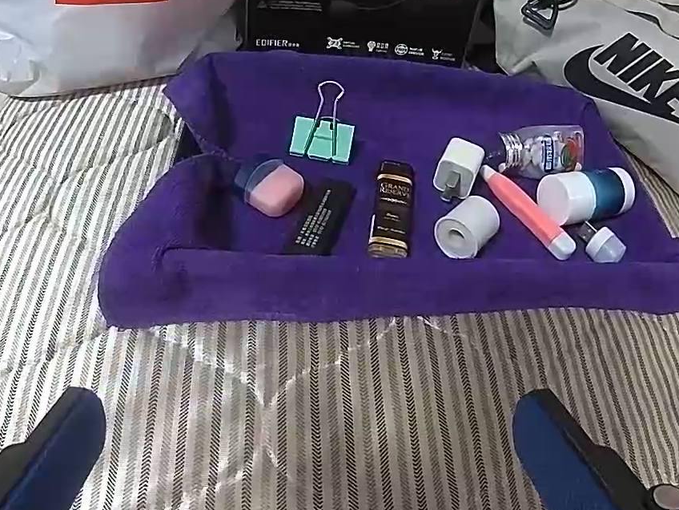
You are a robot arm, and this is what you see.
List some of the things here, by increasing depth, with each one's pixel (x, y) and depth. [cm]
1. white tape roll: [461, 233], 27.6 cm
2. pink highlighter: [271, 187], 29.2 cm
3. black small box: [325, 205], 29.3 cm
4. white power adapter: [457, 170], 30.8 cm
5. pink highlighter: [522, 206], 31.0 cm
6. clear plastic bottle: [538, 151], 32.5 cm
7. teal binder clip: [319, 137], 33.2 cm

